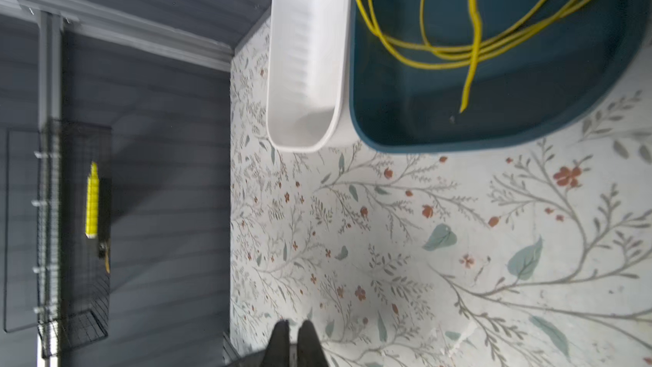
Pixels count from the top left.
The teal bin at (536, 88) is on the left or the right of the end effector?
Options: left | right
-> right
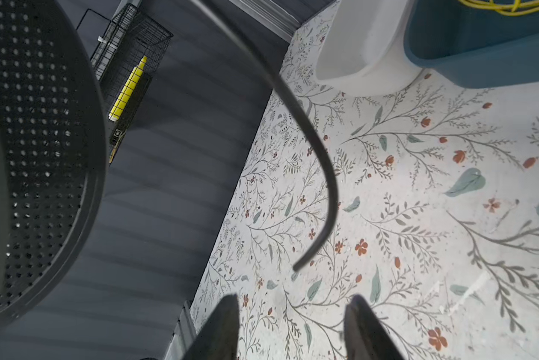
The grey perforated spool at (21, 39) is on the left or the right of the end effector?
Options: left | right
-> left
